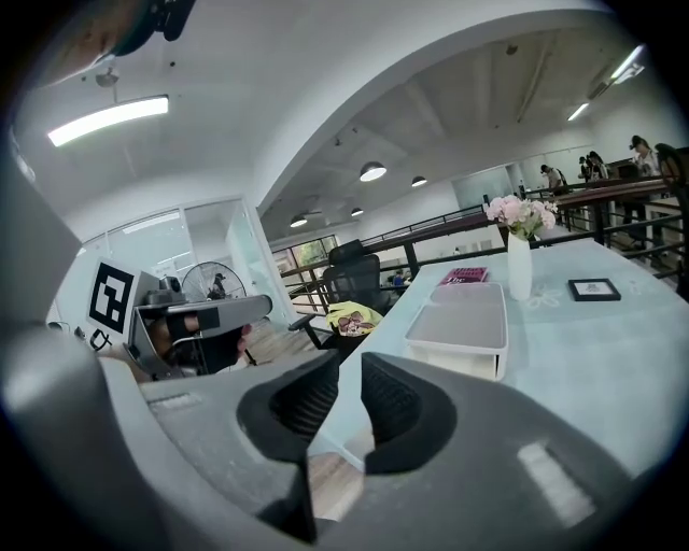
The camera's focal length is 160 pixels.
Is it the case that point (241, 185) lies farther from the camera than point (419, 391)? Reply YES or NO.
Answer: YES.
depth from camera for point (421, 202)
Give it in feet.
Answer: 17.9
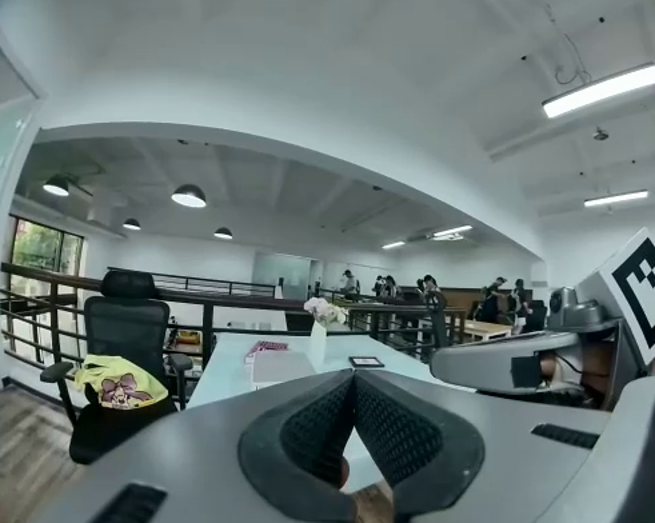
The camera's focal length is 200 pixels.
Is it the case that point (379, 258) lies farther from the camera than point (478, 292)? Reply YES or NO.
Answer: YES.
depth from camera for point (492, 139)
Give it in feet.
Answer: 8.1
